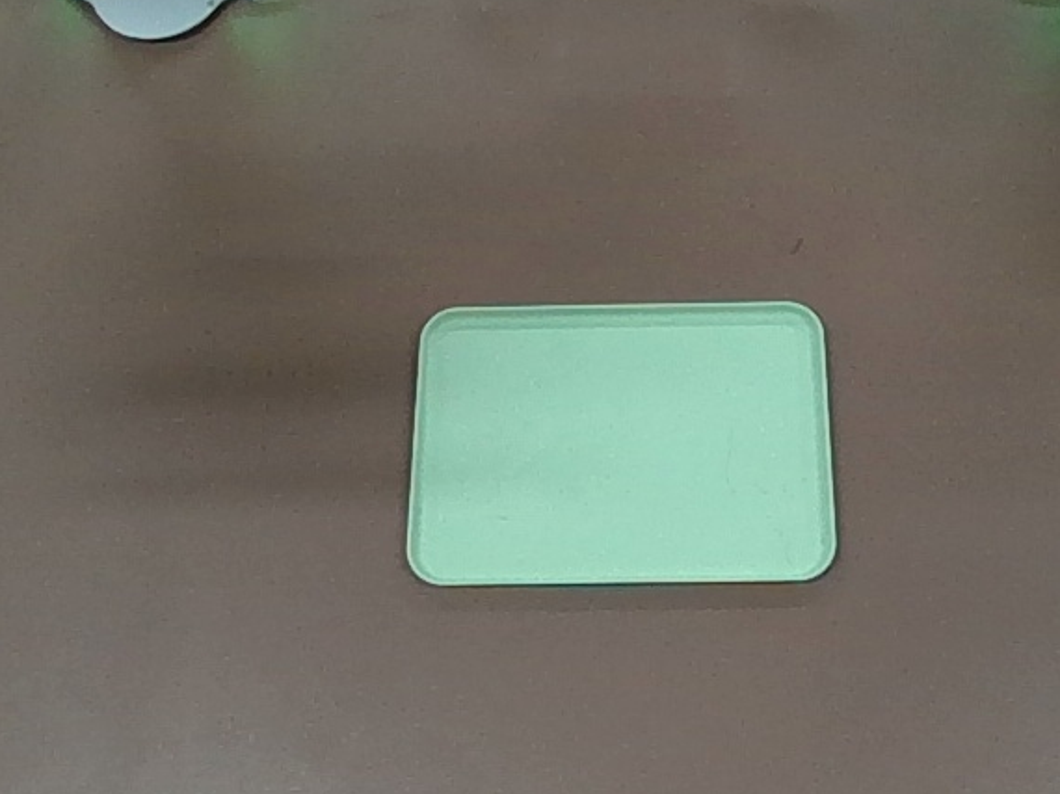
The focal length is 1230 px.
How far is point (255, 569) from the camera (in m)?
1.101
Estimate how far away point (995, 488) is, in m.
1.110
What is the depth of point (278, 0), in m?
1.328
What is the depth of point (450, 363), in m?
1.166
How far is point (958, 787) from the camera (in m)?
1.024
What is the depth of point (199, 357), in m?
1.178
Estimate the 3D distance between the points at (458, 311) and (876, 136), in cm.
45.9
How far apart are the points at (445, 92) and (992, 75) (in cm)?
56.8
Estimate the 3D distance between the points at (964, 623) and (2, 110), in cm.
108.6
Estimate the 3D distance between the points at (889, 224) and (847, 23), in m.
0.244
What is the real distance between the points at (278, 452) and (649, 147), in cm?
47.4
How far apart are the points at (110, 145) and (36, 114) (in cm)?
9.1
